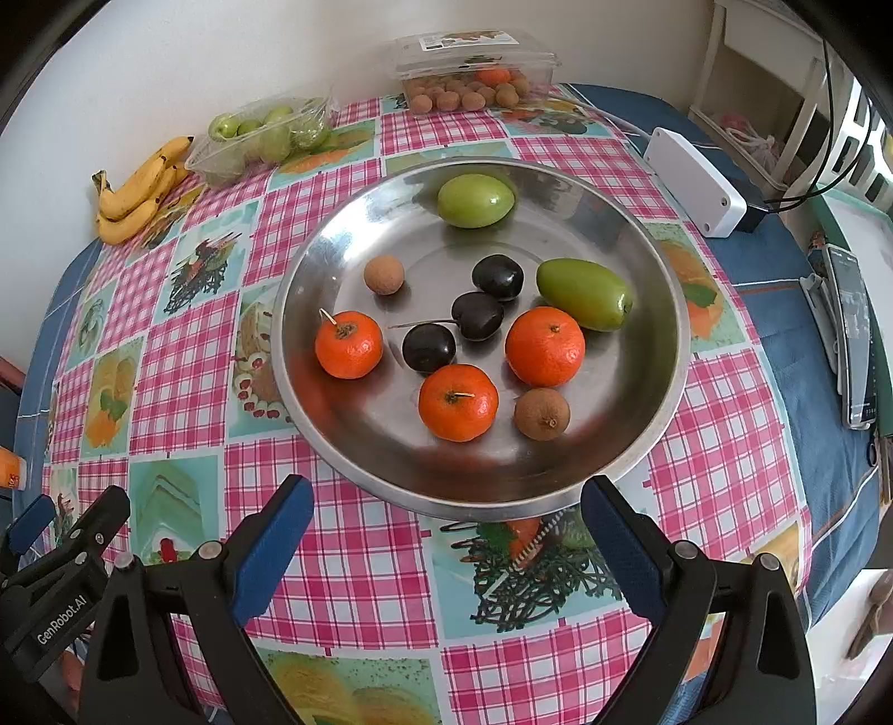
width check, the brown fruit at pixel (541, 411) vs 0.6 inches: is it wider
yes
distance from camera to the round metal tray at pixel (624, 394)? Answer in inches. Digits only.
6.5
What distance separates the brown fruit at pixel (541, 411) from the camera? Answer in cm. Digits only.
15.1
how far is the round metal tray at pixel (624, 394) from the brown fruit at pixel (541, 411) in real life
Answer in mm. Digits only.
54
